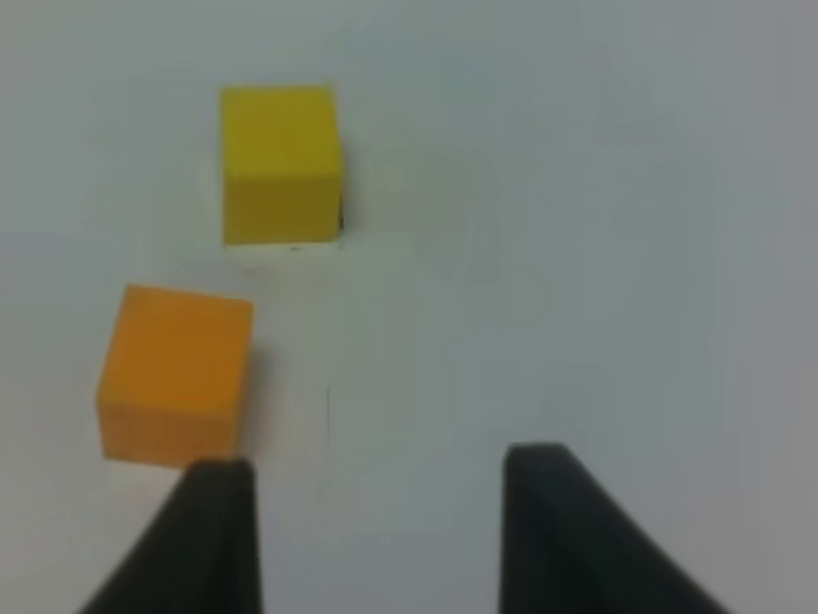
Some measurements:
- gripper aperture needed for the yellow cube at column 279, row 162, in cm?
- Something like 4.0 centimetres.
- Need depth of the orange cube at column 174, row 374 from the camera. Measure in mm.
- That's 354 millimetres.
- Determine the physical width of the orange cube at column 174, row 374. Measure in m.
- That'd be about 0.042 metres.
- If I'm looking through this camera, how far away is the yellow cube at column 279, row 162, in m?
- Estimated at 0.402 metres.
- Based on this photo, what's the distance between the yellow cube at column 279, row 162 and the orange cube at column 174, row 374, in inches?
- 3.3 inches or so.
